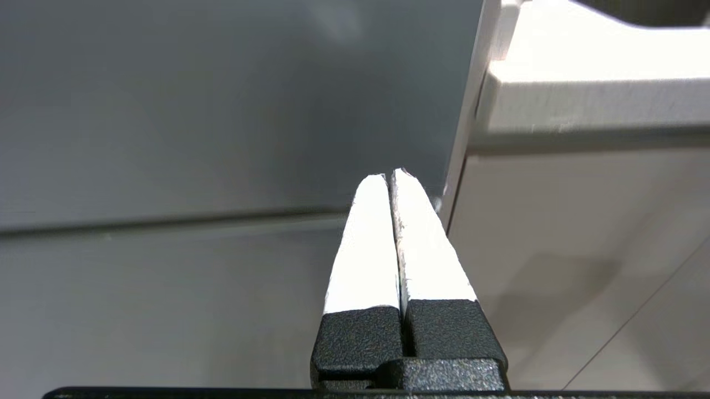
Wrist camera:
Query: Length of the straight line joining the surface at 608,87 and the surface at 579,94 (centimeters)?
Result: 2.1 centimeters.
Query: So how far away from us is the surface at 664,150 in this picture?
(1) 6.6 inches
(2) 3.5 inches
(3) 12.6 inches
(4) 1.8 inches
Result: 3
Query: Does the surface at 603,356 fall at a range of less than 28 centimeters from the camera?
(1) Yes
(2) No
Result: 2
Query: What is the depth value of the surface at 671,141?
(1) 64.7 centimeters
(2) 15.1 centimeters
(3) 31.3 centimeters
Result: 3
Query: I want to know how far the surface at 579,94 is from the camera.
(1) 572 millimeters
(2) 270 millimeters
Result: 2
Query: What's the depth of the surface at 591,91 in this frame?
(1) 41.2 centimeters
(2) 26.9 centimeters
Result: 2
